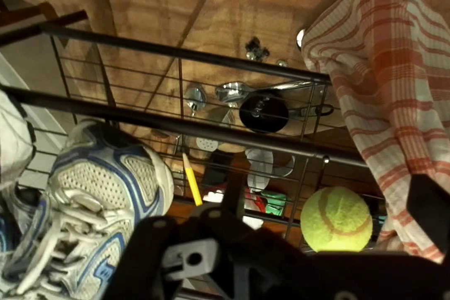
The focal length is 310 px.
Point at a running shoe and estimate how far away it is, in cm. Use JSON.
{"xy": [98, 179], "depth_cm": 25.2}
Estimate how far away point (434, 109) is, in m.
0.260
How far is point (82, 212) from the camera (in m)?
0.273
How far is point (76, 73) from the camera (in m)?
0.584
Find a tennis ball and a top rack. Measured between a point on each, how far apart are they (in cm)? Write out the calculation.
Tennis ball: pixel (336, 219), depth ≈ 25.2 cm
Top rack: pixel (249, 138), depth ≈ 27.1 cm
Offset in the image plane ≈ 9.9 cm
Depth offset = 27.1 − 25.2 = 1.9 cm
Distance = √(offset in the image plane² + depth offset²) = √(9.9² + 1.9²) = 10.1 cm
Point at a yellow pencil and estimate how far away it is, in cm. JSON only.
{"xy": [193, 183], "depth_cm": 31.3}
